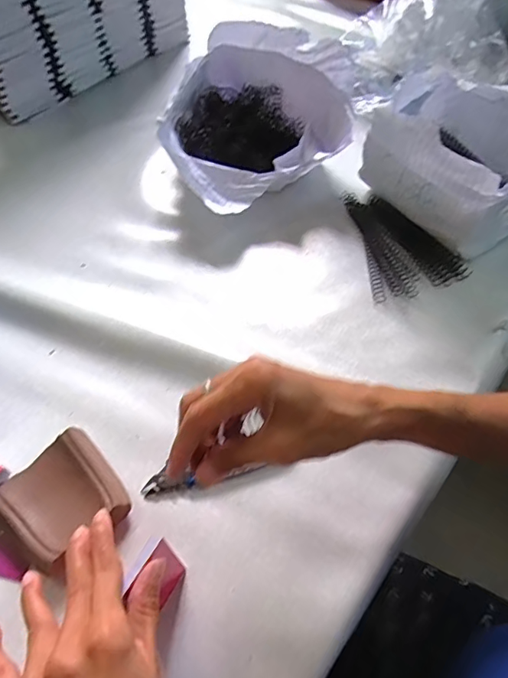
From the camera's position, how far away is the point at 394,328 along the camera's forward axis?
49.1 cm

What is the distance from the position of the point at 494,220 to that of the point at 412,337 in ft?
0.529

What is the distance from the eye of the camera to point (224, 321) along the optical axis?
19.67 inches

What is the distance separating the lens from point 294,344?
0.482 metres

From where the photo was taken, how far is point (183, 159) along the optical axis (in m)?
0.586

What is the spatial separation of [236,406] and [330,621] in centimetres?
18.3

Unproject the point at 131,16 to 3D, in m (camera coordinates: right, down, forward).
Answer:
(-0.215, -0.567, 0.832)

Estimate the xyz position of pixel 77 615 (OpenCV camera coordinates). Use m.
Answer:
(-0.097, 0.152, 0.259)

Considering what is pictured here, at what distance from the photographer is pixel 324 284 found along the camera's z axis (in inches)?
21.03

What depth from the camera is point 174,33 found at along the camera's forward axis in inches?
35.91

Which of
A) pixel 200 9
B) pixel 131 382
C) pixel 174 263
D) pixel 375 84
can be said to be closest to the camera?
pixel 131 382

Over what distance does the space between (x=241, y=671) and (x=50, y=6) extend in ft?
2.902

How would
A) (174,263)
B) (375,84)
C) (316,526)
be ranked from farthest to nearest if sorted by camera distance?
(375,84)
(174,263)
(316,526)

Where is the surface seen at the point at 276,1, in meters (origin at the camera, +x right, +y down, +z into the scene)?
(0.048, -0.724, 1.015)

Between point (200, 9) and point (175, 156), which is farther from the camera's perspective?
point (200, 9)

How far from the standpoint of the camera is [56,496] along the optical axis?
0.378 m

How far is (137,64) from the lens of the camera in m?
0.895

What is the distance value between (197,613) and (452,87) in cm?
60.8

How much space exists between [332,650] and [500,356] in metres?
0.312

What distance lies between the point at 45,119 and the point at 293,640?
0.854 metres

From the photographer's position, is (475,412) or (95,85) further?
(95,85)

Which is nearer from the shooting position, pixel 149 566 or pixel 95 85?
pixel 149 566

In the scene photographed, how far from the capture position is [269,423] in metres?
0.280
